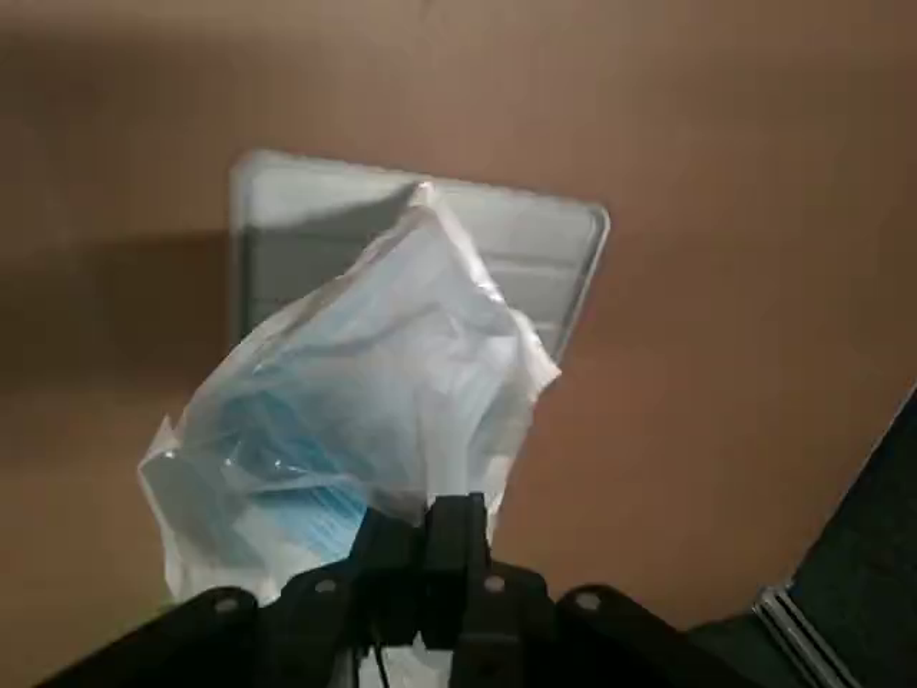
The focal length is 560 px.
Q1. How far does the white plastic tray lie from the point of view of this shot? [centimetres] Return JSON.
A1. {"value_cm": 31.9}

